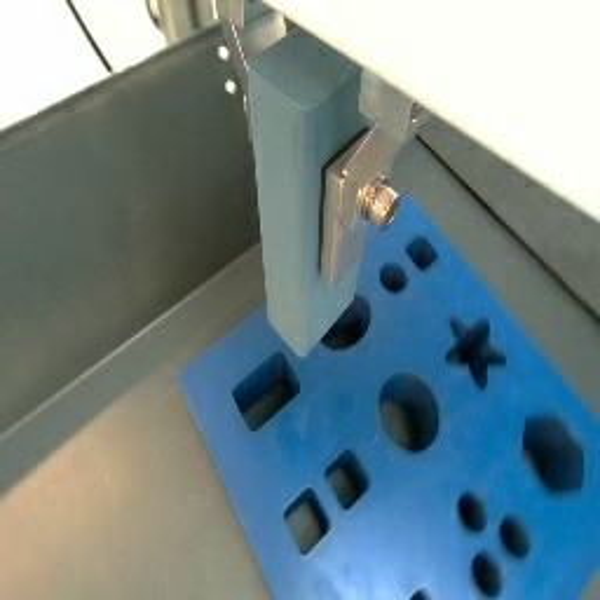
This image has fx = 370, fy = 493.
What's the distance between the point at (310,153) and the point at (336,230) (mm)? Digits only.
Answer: 25
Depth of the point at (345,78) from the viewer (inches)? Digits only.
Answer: 4.0
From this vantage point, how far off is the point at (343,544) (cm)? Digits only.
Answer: 22.0
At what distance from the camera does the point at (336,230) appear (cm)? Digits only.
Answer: 12.6
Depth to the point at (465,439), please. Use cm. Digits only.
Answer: 24.6
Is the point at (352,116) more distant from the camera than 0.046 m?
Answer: Yes
